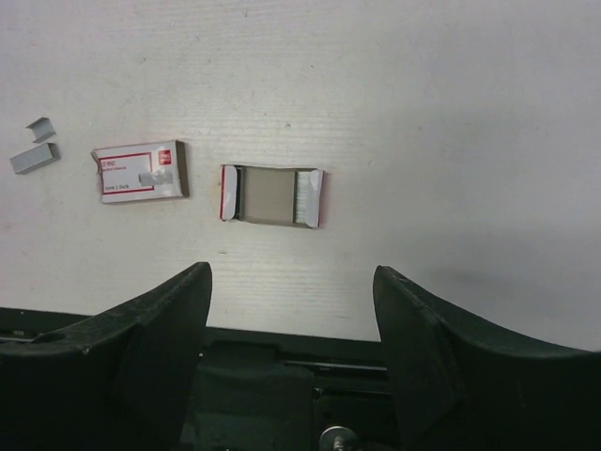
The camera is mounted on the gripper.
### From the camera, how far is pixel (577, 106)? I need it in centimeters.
22.3cm.

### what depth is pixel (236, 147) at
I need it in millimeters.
258mm.

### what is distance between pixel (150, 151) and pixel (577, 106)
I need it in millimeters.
275mm.

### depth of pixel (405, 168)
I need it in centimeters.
24.2cm.

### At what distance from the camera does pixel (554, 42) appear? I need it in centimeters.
22.1cm.

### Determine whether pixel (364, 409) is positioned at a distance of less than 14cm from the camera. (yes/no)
No.

